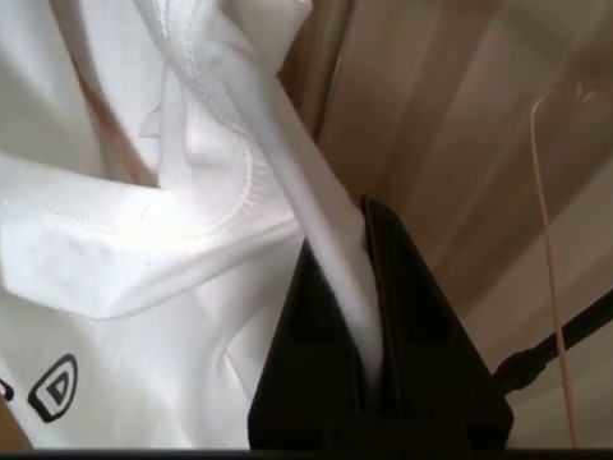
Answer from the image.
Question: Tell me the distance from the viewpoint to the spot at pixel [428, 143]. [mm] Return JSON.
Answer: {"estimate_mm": 657}

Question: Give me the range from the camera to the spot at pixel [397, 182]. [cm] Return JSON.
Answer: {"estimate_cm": 75.9}

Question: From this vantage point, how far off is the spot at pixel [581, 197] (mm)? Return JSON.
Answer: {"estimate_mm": 553}

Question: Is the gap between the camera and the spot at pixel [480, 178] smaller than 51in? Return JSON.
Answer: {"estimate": true}

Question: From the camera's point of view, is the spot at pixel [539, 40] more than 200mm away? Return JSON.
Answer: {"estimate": true}

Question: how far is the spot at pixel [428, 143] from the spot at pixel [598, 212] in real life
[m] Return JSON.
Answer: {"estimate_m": 0.263}

